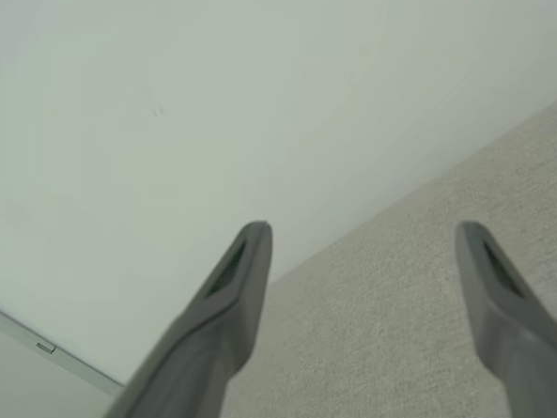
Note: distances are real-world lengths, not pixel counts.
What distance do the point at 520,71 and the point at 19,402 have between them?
109.7cm

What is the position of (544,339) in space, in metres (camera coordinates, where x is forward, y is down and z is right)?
(0.068, 0.021, 0.043)

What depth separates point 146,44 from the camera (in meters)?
0.656

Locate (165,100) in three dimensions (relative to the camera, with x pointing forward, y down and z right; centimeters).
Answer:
(69.3, -15.6, -15.9)

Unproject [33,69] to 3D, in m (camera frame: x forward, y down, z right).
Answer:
(0.720, -0.203, -0.351)

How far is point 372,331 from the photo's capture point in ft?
1.099

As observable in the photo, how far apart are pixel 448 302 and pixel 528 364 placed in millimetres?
236

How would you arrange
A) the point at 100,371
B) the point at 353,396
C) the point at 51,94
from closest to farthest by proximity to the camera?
the point at 353,396 < the point at 51,94 < the point at 100,371

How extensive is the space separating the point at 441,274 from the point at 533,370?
26.4cm

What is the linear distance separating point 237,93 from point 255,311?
595 millimetres

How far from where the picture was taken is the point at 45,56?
70.5 centimetres

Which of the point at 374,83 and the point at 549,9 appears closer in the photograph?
the point at 549,9

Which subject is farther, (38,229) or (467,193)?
(38,229)

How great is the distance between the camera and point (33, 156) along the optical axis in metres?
0.810

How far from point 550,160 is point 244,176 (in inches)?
19.11

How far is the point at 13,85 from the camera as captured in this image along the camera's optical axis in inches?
29.32

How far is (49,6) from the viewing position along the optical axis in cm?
66.1

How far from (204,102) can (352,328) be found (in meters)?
0.435

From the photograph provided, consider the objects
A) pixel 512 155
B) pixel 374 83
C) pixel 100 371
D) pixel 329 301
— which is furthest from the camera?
pixel 100 371

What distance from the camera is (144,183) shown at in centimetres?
78.5

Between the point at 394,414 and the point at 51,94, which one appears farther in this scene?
the point at 51,94

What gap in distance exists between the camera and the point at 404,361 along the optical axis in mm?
286

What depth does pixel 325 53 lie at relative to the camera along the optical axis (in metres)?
0.592
